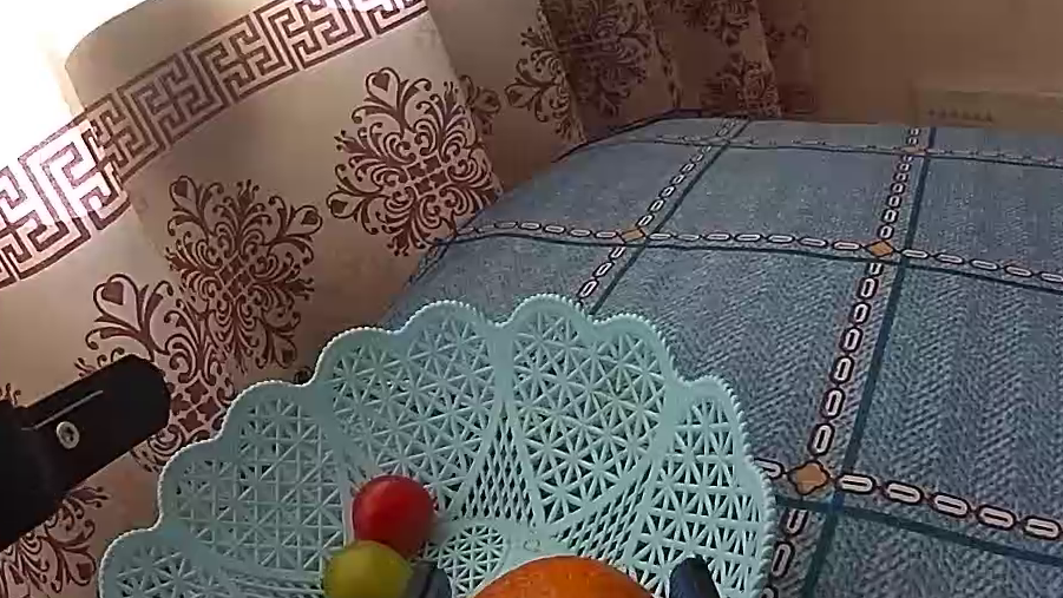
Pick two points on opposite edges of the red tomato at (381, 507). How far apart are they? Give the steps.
Real size ≈ 2.9 cm
Edges: (354, 497), (431, 526)
Size in pixels = √((431 - 354)² + (526 - 497)²) = 82 px
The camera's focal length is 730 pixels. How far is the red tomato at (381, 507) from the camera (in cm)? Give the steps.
Distance = focal length · real size / size in pixels = 730 · 2.9 / 82 = 25.8 cm
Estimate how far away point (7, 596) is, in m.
0.246
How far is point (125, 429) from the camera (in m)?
0.139
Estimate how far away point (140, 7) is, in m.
0.337
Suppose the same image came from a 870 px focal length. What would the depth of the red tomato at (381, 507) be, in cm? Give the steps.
Distance = focal length · real size / size in pixels = 870 · 2.9 / 82 = 30.8 cm
